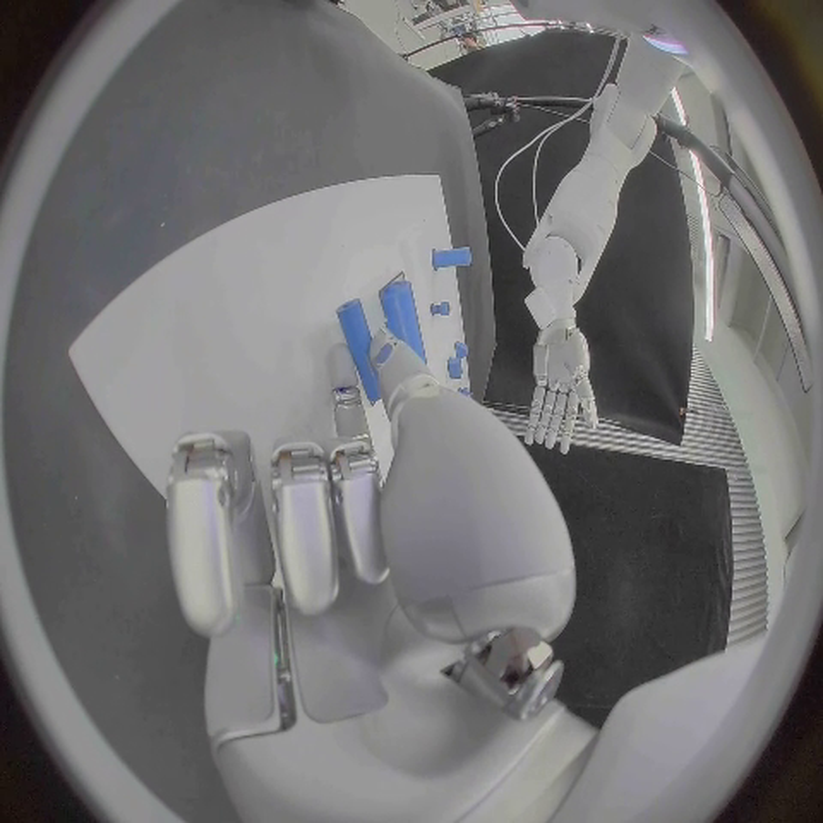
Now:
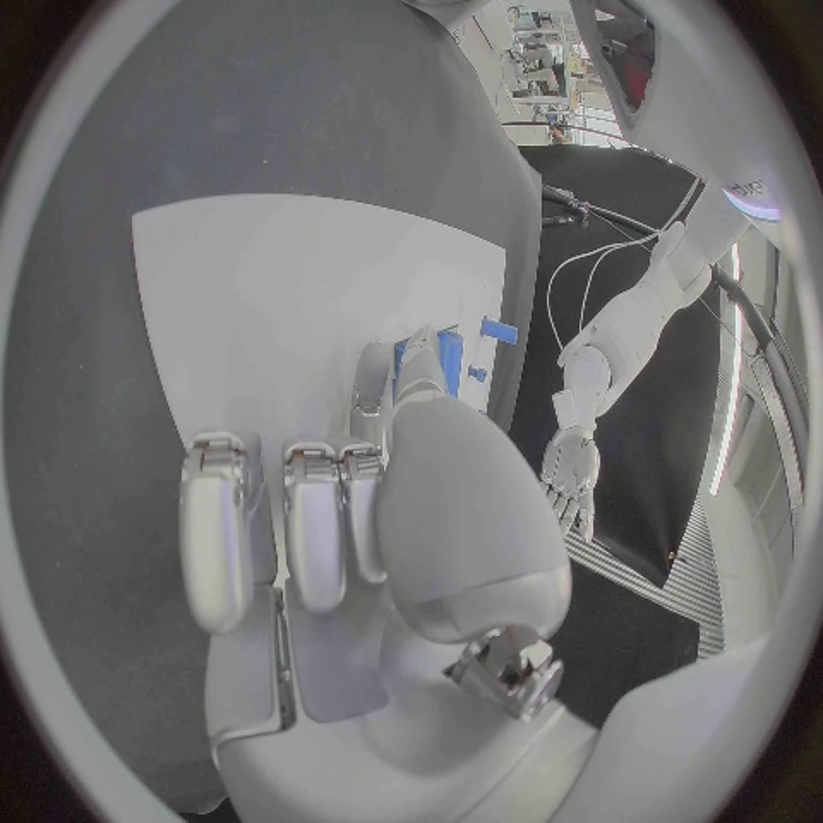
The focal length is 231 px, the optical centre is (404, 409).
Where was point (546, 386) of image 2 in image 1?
[517, 293]
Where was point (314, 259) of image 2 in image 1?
[241, 284]
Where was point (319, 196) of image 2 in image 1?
[226, 221]
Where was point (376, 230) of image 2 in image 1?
[294, 222]
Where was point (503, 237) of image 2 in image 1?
[434, 164]
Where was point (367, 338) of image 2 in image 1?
[318, 329]
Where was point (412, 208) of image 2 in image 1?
[326, 180]
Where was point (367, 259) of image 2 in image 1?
[294, 255]
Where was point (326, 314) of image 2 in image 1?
[269, 329]
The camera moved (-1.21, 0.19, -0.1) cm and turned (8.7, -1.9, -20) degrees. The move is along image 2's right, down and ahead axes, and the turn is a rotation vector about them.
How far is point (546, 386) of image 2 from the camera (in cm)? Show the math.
Match in image 1: (517, 293)
Lens distortion: too large to triangulate
Estimated depth ≈ 79.4 cm
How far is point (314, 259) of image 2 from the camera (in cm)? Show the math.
Match in image 1: (241, 284)
Lens distortion: too large to triangulate
Estimated depth ≈ 9.9 cm
